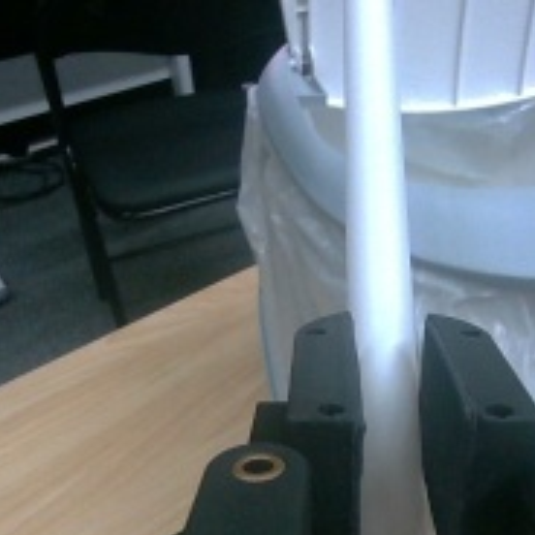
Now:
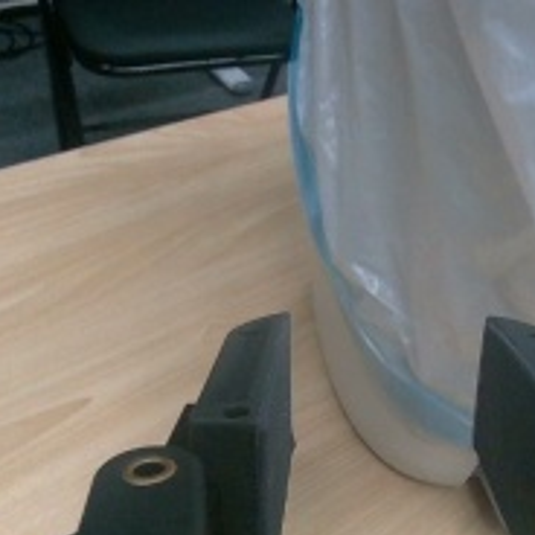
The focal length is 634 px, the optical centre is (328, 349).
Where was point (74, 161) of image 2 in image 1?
[103, 347]
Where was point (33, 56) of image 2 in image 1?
[63, 192]
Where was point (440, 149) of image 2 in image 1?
hidden
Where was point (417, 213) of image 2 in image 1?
hidden
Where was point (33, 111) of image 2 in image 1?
[67, 243]
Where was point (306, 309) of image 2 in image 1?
hidden
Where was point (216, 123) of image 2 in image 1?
[219, 292]
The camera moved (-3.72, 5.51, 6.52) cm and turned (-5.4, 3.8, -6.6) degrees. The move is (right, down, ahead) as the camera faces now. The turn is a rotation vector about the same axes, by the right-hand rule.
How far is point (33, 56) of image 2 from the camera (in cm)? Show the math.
Same point in image 1: (63, 192)
Lens distortion: small
Without the rotation = (63, 192) rotated by (5.4, -3.8, 6.6) degrees = (28, 87)
Parallax in y = 87 - 56 = 31 px
Pixels from centre = 87 - 349 = -262 px
Depth = (focal length * move down - pixels from centre * move ahead) / parallax = (634 * 5.51 - (-262) * 6.52) / 31 = (3493.34 - (-1708.24)) / 31 = 5201.58 / 31 = 167.8 cm
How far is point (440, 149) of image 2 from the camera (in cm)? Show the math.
Same point in image 1: hidden, so can't triangulate
Depth by eye ≈ 16.1 cm
